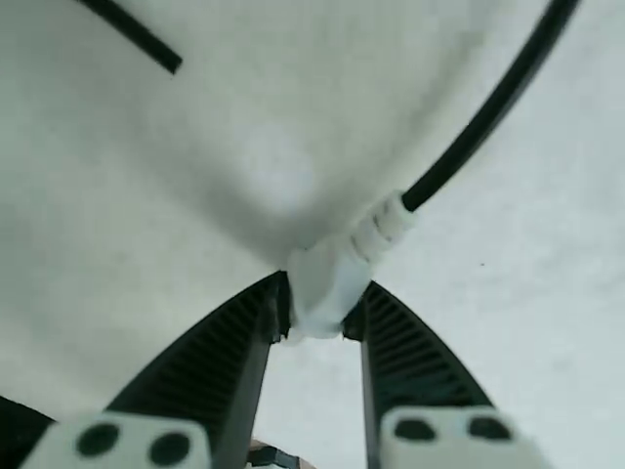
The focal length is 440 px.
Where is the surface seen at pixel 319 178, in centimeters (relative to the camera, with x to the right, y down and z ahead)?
(0.3, -1.2, 10.6)

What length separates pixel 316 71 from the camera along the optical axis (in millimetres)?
88

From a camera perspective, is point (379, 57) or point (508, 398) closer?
point (379, 57)

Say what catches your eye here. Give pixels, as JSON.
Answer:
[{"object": "plug", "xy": [327, 269]}]

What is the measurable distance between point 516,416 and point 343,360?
0.227 ft

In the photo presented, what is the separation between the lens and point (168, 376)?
0.301 ft

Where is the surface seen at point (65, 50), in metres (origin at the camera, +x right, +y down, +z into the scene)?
(-0.050, -0.037, 0.092)

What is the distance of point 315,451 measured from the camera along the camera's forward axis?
0.680 feet

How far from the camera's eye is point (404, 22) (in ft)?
0.262

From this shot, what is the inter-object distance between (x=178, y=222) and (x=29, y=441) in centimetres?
17.3

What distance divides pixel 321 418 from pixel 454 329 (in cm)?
7.9

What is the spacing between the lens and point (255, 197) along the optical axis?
112 millimetres

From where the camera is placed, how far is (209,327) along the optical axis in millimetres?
106

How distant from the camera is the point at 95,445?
7.2cm

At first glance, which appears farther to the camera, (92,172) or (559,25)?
(92,172)

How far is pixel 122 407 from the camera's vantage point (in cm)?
8.4

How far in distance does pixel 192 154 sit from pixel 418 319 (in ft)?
0.217
